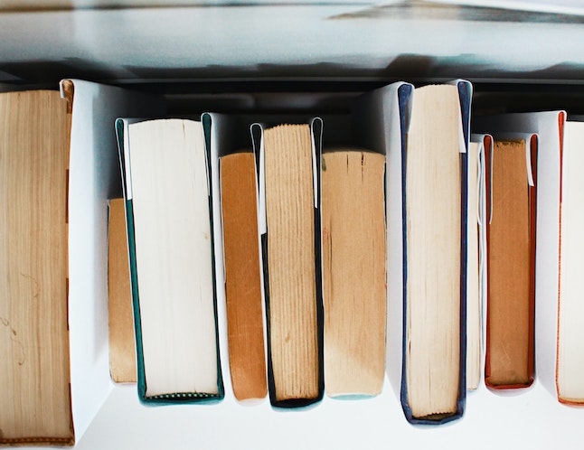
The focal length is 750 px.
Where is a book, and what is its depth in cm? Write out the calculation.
Location: (423, 240)
Opposite edges: (418, 89), (431, 422)
Size in the image = √((431 - 418)² + (422 - 89)²) = 333 px
Actual size ≈ 15.5 cm
Distance = focal length · actual size / size in the image = 750 · 15.5 / 333 = 34.9 cm
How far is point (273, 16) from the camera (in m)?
0.313
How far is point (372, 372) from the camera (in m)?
0.374
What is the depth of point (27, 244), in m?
0.352
